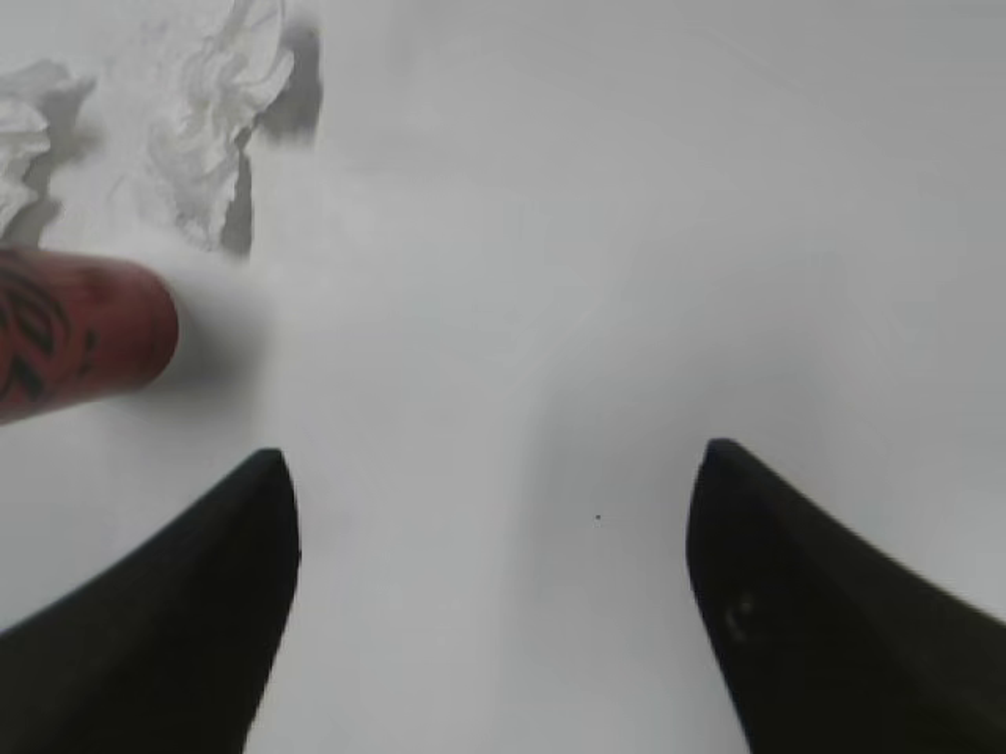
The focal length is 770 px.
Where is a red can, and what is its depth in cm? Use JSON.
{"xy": [71, 336], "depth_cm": 22.4}
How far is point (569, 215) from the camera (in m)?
0.312
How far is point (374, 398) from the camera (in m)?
0.313
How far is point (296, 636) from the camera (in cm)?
31.6
